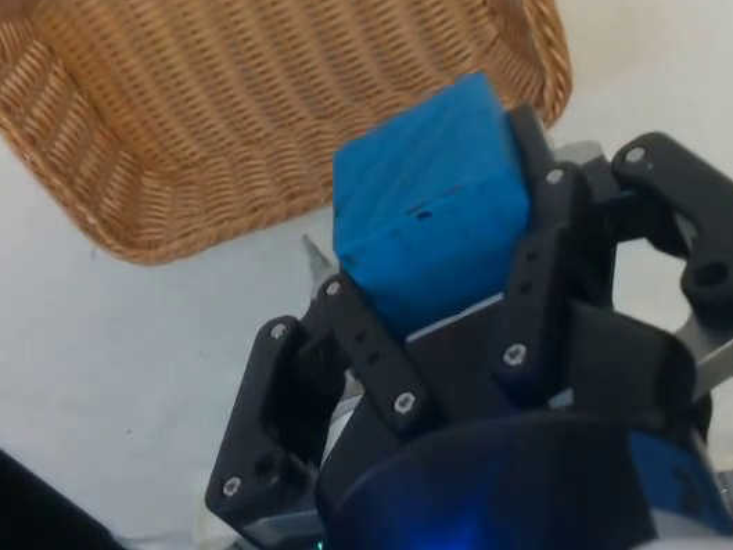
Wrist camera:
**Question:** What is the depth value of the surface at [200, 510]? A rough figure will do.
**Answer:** Roughly 82 cm from the viewpoint.

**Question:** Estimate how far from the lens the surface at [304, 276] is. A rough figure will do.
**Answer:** Somewhere near 62 cm.

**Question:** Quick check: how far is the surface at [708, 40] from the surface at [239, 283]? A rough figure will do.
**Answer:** That's roughly 35 cm.

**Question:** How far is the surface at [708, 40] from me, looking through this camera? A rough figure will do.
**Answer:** The depth is 50 cm.

